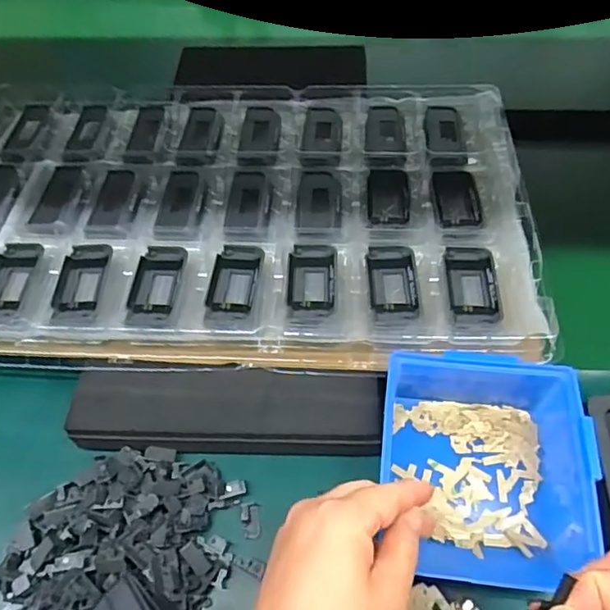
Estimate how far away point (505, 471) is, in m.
0.328
